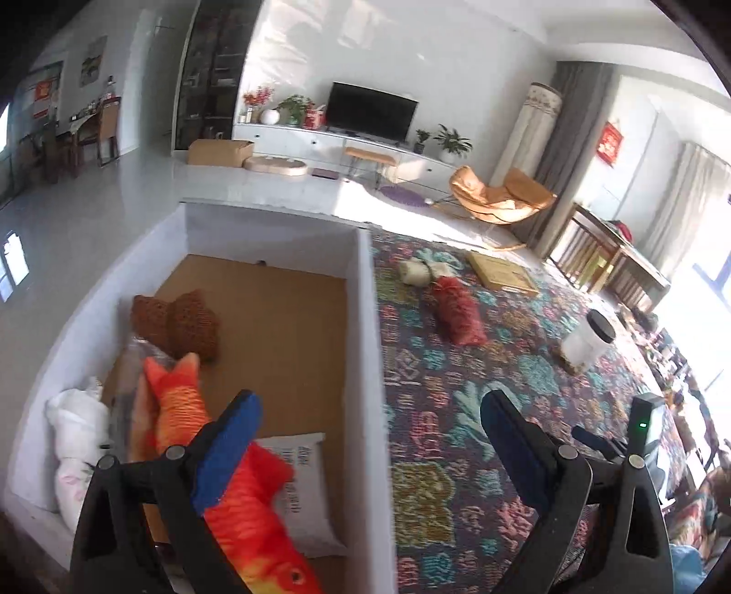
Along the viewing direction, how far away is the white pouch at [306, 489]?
I'd estimate 20.4 cm.
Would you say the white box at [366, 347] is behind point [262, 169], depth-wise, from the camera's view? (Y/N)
N
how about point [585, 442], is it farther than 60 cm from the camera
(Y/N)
N
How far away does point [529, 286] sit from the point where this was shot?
Roughly 60.2 cm from the viewpoint.
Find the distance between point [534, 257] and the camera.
237.8 cm.
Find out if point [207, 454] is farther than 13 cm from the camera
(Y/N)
N
